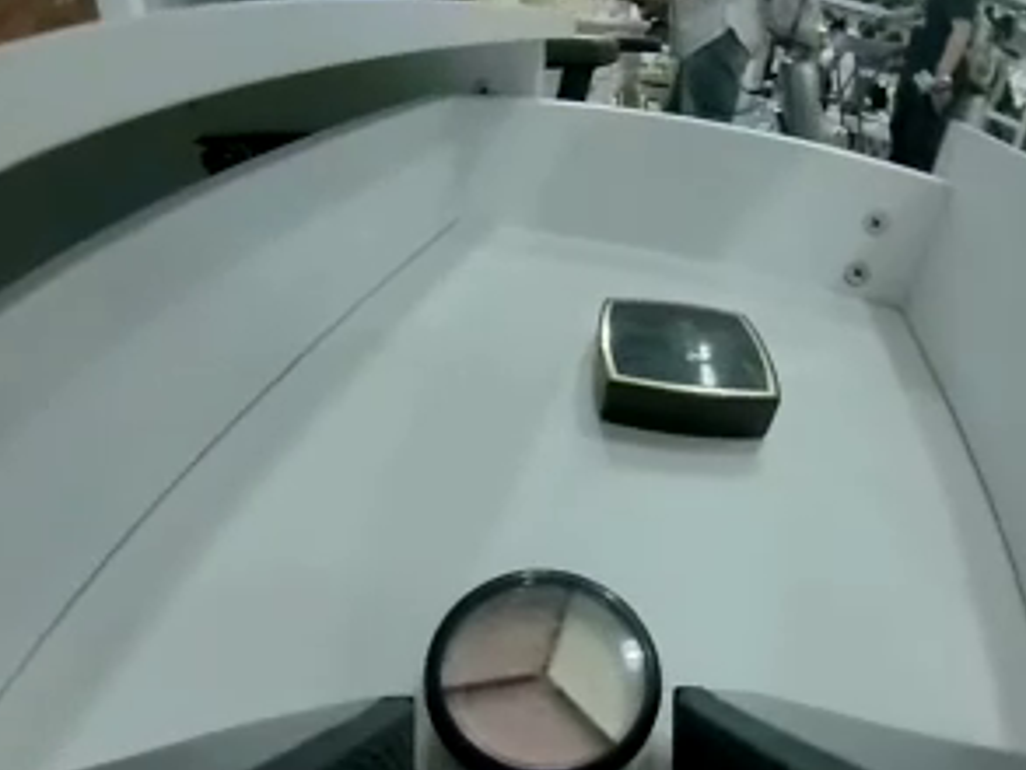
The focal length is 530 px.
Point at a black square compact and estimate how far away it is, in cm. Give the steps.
Pixel: (691, 365)
Edges: (593, 360), (775, 377)
Span in pixels = √((775 − 593)² + (377 − 360)²) = 183 px
Physical span ≈ 6.5 cm
Depth = focal length × physical span ÷ span in pixels = 530 × 6.5 ÷ 183 = 18.8 cm
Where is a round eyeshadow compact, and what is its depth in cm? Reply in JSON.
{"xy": [544, 687], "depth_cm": 9.6}
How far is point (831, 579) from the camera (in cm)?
14.4
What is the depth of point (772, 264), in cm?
28.6
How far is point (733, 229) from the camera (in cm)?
28.1
